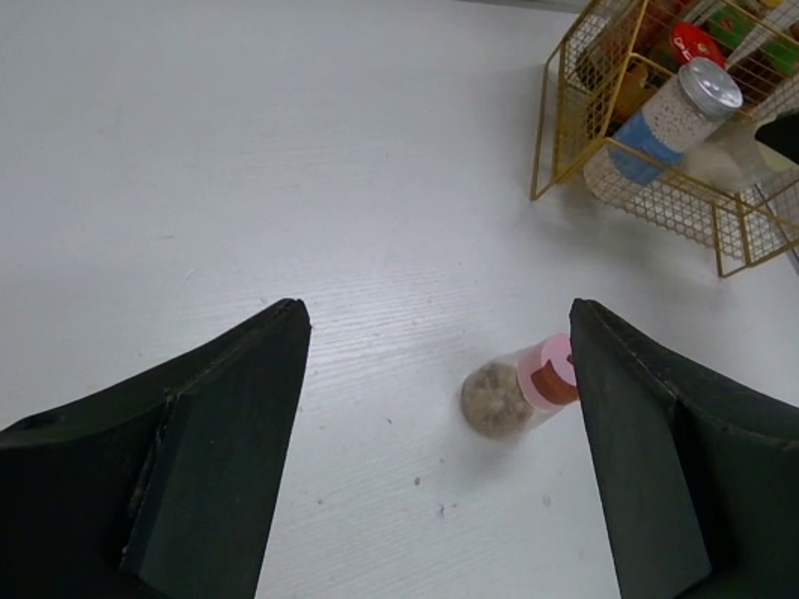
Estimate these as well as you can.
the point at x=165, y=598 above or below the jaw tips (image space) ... below
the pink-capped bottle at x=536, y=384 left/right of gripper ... right
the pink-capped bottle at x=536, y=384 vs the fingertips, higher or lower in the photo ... lower
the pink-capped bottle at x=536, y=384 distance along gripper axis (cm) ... 9
